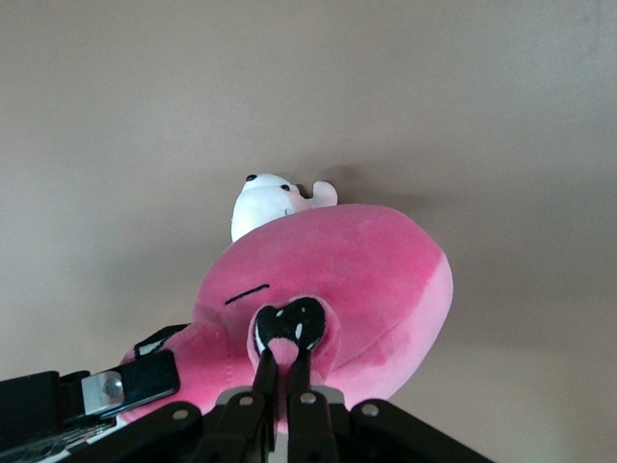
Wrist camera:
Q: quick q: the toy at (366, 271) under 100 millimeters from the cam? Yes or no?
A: no
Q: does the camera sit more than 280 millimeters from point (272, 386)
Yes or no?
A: no
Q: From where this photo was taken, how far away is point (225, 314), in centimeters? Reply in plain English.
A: In this image, the depth of point (225, 314) is roughly 19.1 centimeters.
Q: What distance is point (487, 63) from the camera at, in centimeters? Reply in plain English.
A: The range from the camera to point (487, 63) is 43.5 centimeters.
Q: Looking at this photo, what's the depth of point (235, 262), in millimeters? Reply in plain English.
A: From where the picture was taken, point (235, 262) is about 205 millimeters away.
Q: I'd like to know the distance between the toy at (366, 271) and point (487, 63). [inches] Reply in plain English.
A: The distance from the toy at (366, 271) to point (487, 63) is 15.0 inches.
